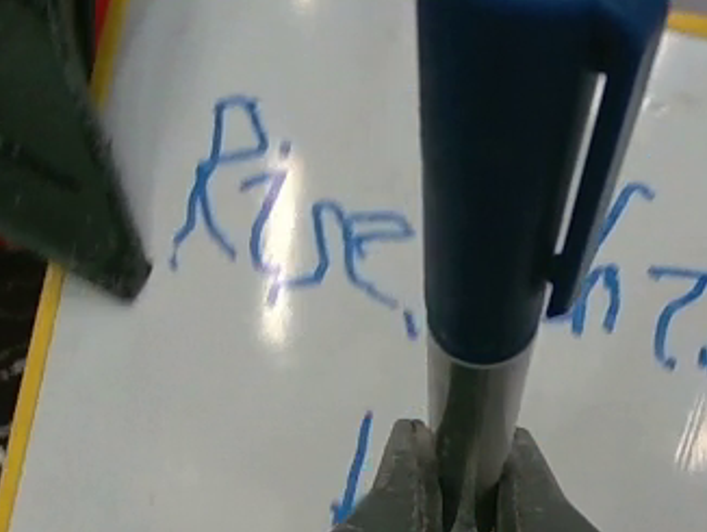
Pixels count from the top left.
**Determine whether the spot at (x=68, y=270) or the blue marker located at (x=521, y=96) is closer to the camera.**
I'd say the blue marker located at (x=521, y=96).

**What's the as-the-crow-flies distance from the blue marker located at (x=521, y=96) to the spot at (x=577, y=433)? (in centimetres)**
My estimate is 16.9 centimetres.

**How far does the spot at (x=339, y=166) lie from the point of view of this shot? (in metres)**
0.258 metres.

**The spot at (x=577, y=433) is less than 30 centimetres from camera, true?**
Yep

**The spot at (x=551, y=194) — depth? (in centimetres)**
Maybe 5.7 centimetres.

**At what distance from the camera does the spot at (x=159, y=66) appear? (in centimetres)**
Looks like 28.2 centimetres.

